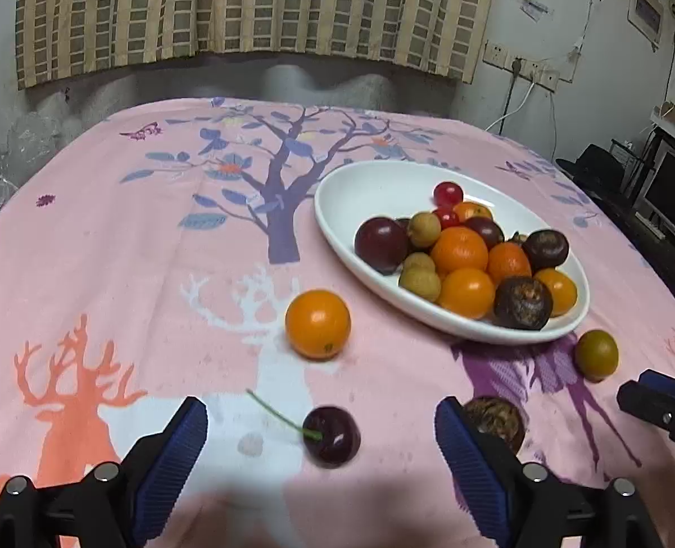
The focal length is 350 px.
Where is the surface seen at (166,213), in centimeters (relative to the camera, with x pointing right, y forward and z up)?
(-15.3, 28.3, 5.8)

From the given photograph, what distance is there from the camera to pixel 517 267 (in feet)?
0.775

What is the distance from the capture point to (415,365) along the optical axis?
0.652ft

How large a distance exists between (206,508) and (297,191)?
29.5 cm

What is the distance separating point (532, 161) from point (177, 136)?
65.7 cm

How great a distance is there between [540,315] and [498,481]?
0.165 metres

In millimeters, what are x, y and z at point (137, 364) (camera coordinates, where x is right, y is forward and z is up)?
(-113, 168, -49)

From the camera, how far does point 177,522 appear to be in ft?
0.365

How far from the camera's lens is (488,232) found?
263mm

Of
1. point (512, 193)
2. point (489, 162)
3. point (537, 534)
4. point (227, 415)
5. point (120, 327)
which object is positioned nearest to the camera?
point (537, 534)

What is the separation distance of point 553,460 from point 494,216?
0.271 m

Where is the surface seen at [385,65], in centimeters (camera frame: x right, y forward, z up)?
(15.4, 93.5, 65.5)

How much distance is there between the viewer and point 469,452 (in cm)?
8.2

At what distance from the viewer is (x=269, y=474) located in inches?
5.52

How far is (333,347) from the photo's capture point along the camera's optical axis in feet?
0.606

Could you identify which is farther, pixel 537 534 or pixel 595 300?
pixel 595 300

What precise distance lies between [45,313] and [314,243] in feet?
0.707

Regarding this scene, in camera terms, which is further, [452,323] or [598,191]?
[598,191]

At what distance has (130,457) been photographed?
0.069 metres

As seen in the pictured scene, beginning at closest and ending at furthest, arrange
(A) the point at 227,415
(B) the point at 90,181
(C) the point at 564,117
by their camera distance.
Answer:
(A) the point at 227,415, (B) the point at 90,181, (C) the point at 564,117

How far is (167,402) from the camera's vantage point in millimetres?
156
